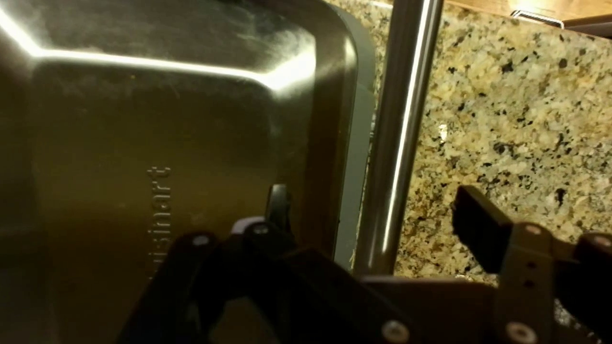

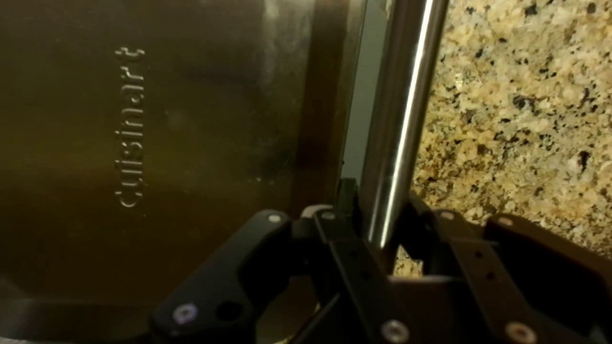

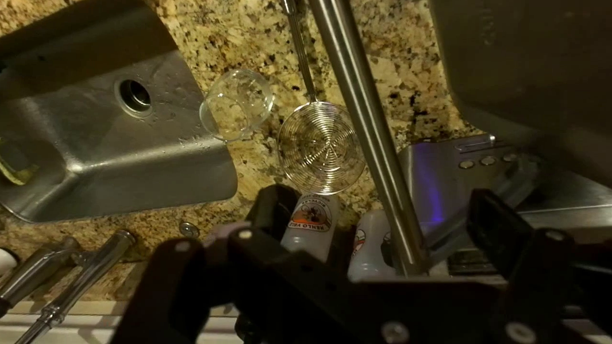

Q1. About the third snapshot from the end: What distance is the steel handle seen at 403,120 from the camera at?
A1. About 14.7 cm

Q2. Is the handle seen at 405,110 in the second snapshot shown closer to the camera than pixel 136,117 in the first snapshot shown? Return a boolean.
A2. True

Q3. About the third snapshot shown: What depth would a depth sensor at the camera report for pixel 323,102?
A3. About 51.9 cm

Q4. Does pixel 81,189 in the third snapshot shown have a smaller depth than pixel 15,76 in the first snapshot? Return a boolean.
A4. False

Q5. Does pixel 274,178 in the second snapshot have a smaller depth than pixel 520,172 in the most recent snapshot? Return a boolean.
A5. True

